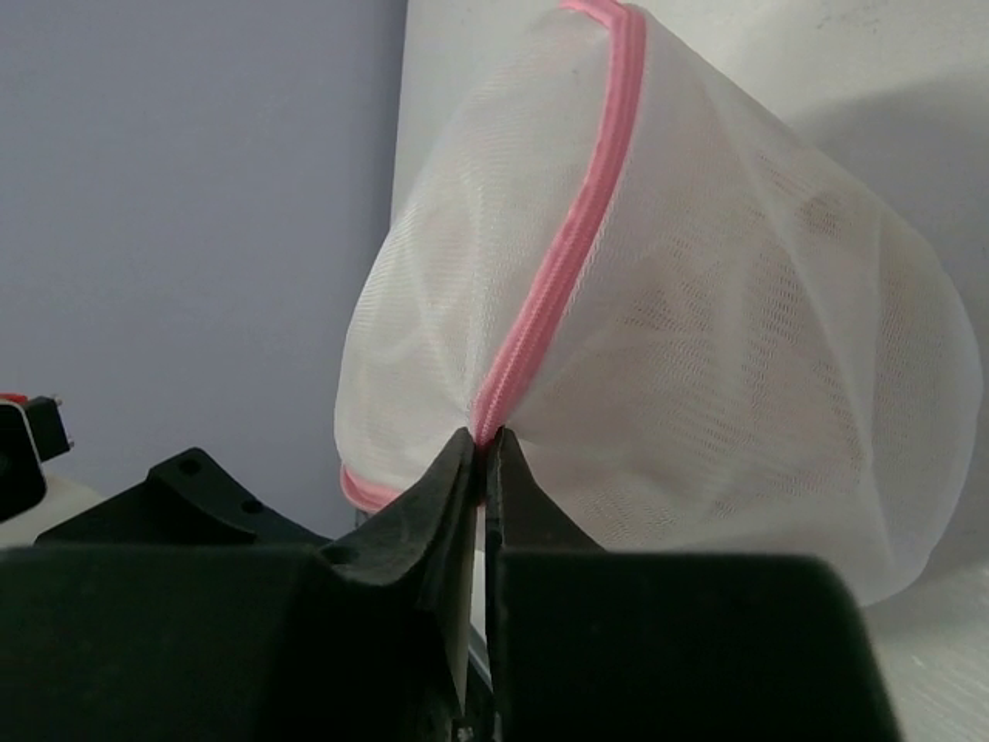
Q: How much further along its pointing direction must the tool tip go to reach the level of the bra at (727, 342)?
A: About 0.6 inches
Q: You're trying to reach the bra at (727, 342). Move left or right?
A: Right
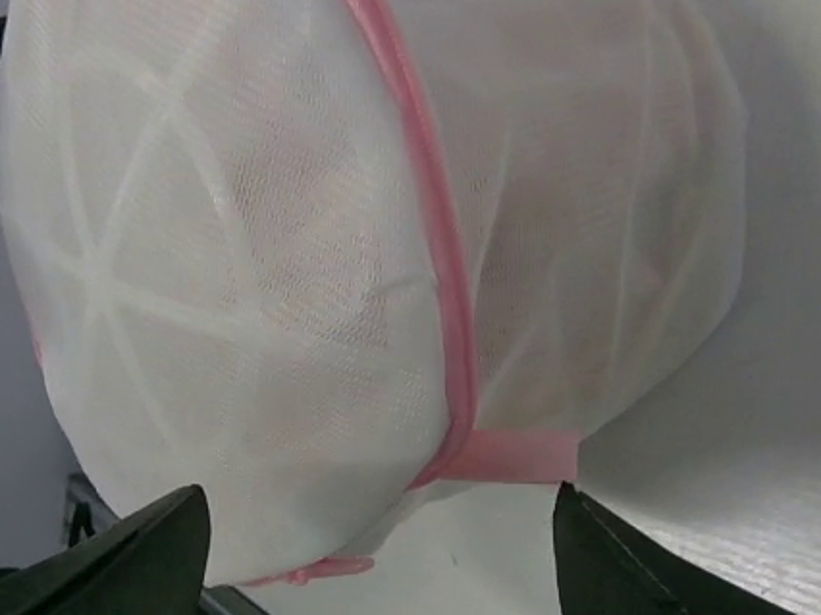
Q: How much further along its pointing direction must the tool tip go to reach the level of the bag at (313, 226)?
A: About 0.8 inches
